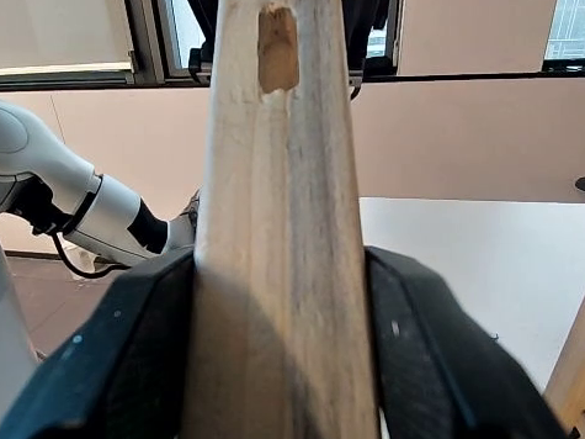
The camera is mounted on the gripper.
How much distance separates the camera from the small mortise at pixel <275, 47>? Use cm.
~11.7 centimetres.
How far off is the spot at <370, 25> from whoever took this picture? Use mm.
~163 millimetres.
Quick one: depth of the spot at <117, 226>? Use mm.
~364 millimetres.
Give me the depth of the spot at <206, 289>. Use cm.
~8.5 centimetres.
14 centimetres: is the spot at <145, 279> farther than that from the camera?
No.
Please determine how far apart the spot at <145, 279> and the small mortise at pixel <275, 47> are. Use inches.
~3.2 inches.
